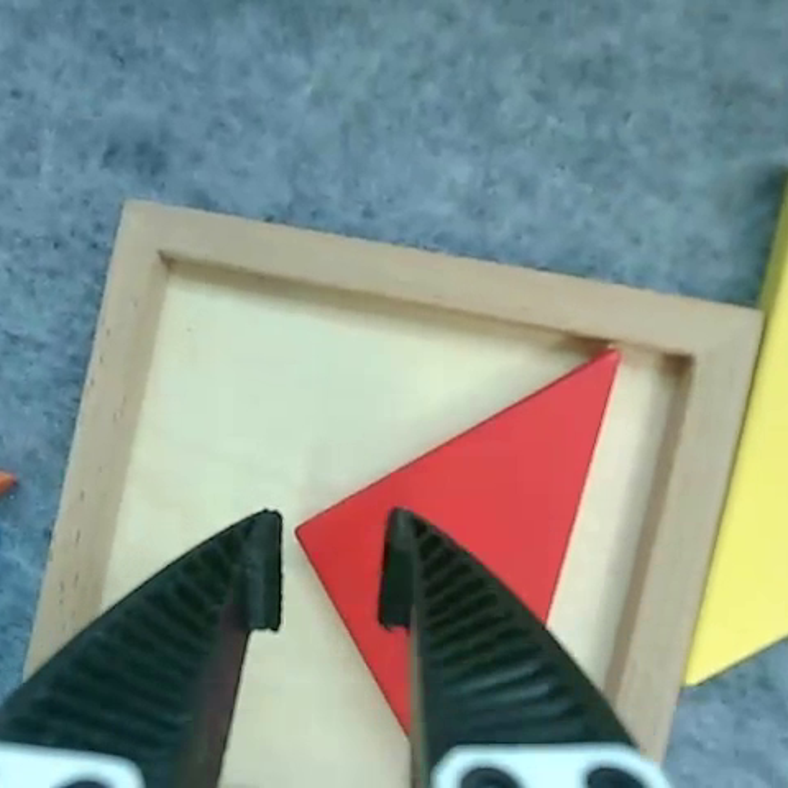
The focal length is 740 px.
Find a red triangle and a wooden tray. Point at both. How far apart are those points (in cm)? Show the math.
Red triangle: at (493, 494), depth ≈ 13.7 cm
Wooden tray: at (444, 284), depth ≈ 13.9 cm
Offset across the image ≈ 4.0 cm
Depth offset = 13.9 - 13.7 = 0.2 cm
Distance = √(offset across the image² + depth offset²) = √(4.0² + 0.2²) = 4.0 cm
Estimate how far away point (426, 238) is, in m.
0.148
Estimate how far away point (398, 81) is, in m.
0.150
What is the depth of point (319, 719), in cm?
14.7
